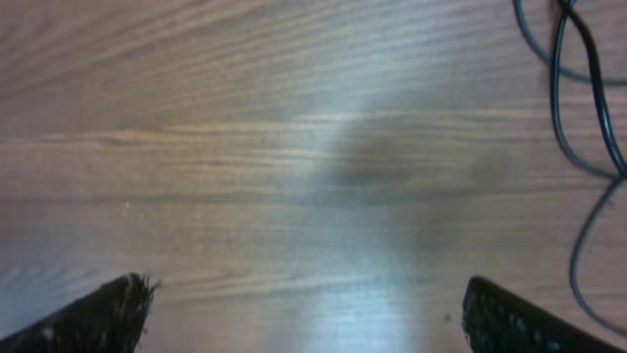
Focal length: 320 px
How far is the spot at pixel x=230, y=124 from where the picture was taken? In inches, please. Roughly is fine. Approx. 12 in
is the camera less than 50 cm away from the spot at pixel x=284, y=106 Yep
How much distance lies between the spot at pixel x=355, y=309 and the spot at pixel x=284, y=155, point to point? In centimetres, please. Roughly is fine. Approx. 18 cm
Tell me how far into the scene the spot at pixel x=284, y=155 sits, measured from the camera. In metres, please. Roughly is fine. Approx. 0.31 m
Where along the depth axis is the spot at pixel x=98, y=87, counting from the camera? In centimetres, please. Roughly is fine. Approx. 34 cm
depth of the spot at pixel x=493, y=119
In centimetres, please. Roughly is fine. Approx. 27 cm
